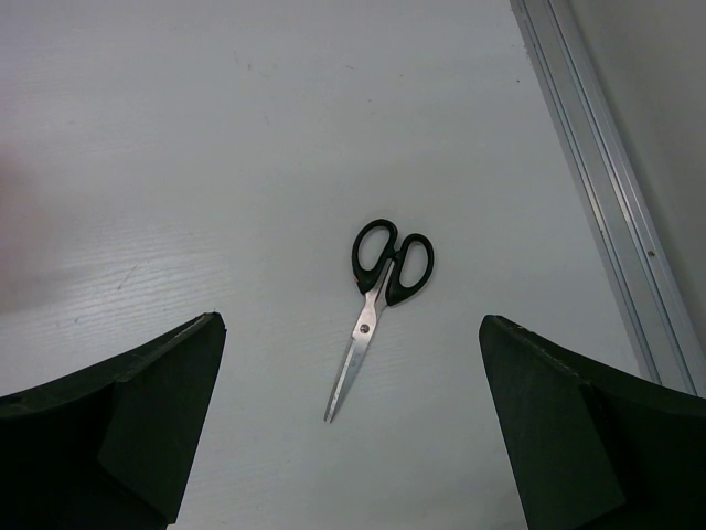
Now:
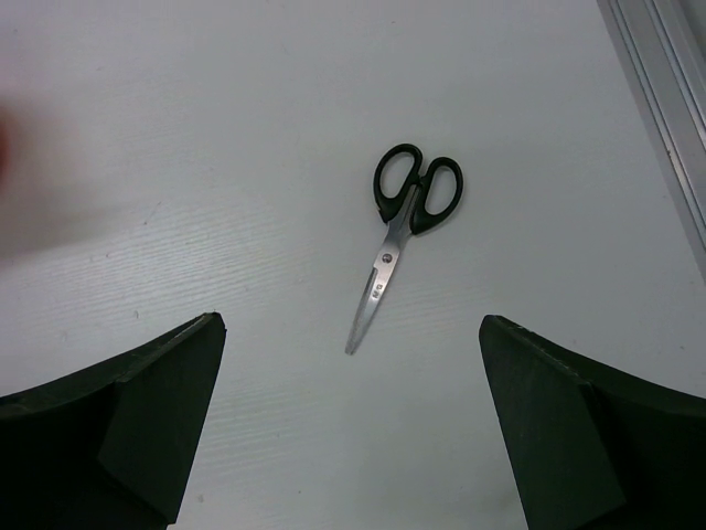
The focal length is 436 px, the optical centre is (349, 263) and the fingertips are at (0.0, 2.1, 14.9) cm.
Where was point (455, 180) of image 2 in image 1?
[427, 255]
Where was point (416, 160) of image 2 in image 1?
[391, 235]
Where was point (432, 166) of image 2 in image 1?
[406, 241]
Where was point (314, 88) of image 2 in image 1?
[295, 160]
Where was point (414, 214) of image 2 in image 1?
[389, 287]
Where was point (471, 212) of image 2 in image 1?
[440, 286]
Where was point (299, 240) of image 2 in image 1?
[279, 309]
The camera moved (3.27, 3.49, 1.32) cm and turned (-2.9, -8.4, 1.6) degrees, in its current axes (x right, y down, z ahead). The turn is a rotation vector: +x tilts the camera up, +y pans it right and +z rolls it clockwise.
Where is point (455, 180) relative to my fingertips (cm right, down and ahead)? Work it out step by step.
In image 1: (427, 255)
Lens distortion: small
With the camera's turn undone = (427, 255) rotated by (2.9, 8.4, -1.6) degrees = (495, 229)
Shift in y = 229 - 180 = 49 px
Pixels from centre = 229 - 263 = -34 px
Depth = (focal length * move down - pixels from centre * move ahead) / shift = (436 * 3.49 - (-34) * 1.32) / 49 = (1521.64 - (-44.88)) / 49 = 1566.52 / 49 = 32.0 cm
Right of the camera = (x - centre x) * depth / focal length = (455 - 349) * 32.0 / 436 = 7.8 cm
Down from the camera = (y - centre y) * depth / focal length = (180 - 263) * 32.0 / 436 = -6.1 cm
Offset = (right, down, depth) - fingertips = (7.8, -6.1, 32.0) - (0.0, 2.1, 14.9) = (7.8, -8.2, 17.1) cm
Between the fingers? no
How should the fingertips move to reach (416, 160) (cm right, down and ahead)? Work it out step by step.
In image 1: (391, 235)
Lens distortion: small
With the camera's turn undone = (391, 235) rotated by (2.9, 8.4, -1.6) degrees = (456, 210)
Shift in y = 210 - 160 = 50 px
Pixels from centre = 210 - 263 = -53 px
Depth = (focal length * move down - pixels from centre * move ahead) / shift = (436 * 3.49 - (-53) * 1.32) / 50 = (1521.64 - (-69.96)) / 50 = 1591.6 / 50 = 31.8 cm
Right of the camera = (x - centre x) * depth / focal length = (416 - 349) * 31.8 / 436 = 4.9 cm
Down from the camera = (y - centre y) * depth / focal length = (160 - 263) * 31.8 / 436 = -7.5 cm
Offset = (right, down, depth) - fingertips = (4.9, -7.5, 31.8) - (0.0, 2.1, 14.9) = (4.9, -9.6, 16.9) cm
Between the fingers? no
